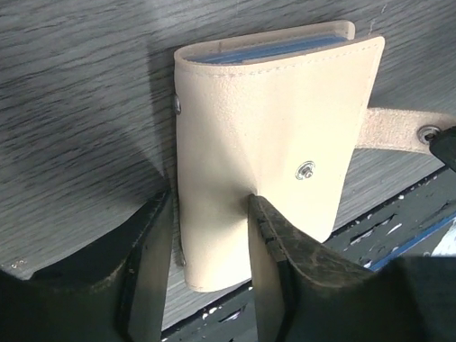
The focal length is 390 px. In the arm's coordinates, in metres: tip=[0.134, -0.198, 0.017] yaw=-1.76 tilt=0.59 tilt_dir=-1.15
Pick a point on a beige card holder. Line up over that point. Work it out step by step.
Beige card holder: at (277, 120)
Going straight down, the gripper lands at: (206, 201)
Offset right in the picture ≈ 0.021 m
Offset up in the picture ≈ 0.035 m
Picture right, in the arm's axes = (cos(yaw), sin(yaw)) = (cos(-1.76), sin(-1.76)) = (-0.188, -0.982)
Picture up, in the arm's axes = (-sin(yaw), cos(yaw)) = (0.982, -0.188)
Move = offset right × picture right + offset up × picture up = 0.021 × (-0.188, -0.982) + 0.035 × (0.982, -0.188) = (0.030, -0.027) m
Target = tip + move = (0.134, -0.198) + (0.030, -0.027) = (0.164, -0.225) m
Distance to move = √(0.030² + (-0.027)²) = 0.040 m
Lined up to begin with (within 0.02 m)? 0.040 ≥ 0.02, so no
